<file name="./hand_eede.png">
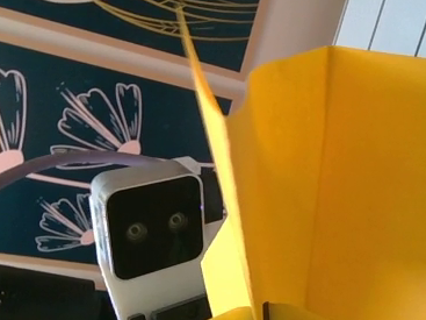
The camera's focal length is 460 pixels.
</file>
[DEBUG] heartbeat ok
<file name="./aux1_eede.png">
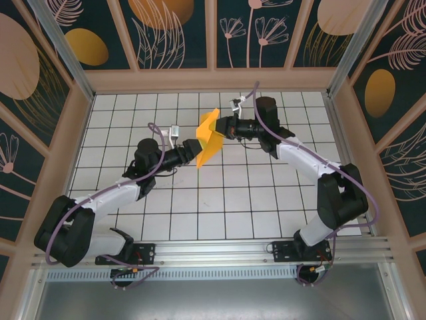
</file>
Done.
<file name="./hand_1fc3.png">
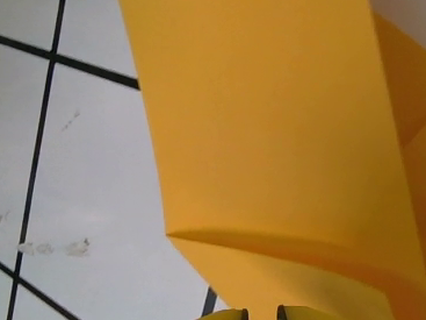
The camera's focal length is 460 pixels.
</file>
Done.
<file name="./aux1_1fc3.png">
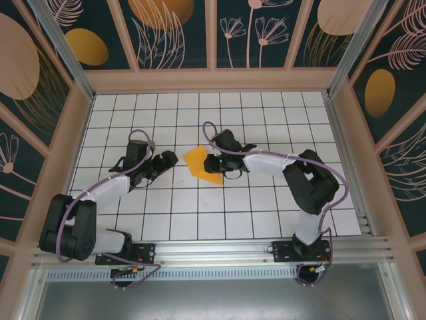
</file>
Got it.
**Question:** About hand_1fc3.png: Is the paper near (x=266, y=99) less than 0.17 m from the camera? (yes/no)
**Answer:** yes

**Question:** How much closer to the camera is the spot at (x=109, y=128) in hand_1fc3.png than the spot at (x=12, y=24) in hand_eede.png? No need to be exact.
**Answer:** 0.45 m

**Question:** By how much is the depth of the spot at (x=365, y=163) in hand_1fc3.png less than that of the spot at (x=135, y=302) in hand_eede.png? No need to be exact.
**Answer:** 0.11 m

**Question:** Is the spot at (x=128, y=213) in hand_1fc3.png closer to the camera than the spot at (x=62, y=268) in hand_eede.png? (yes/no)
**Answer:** yes

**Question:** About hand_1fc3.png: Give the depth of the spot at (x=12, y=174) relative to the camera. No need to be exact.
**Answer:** 0.21 m

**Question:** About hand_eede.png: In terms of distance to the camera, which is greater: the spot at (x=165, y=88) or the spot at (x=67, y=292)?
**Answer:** the spot at (x=165, y=88)

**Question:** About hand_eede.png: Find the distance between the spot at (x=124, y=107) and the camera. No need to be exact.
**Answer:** 0.68 m

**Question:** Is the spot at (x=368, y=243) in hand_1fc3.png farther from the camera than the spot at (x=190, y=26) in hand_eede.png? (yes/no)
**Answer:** no

